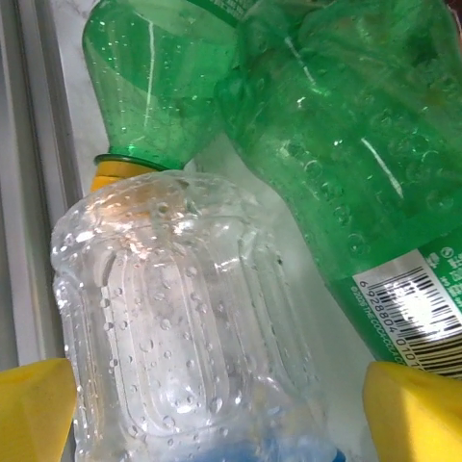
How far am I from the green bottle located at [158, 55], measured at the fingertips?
I'd put it at 9.2 centimetres.

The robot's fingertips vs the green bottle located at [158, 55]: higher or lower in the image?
In the image, the robot's fingertips appear lower than the green bottle located at [158, 55].

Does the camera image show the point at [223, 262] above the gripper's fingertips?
Yes.

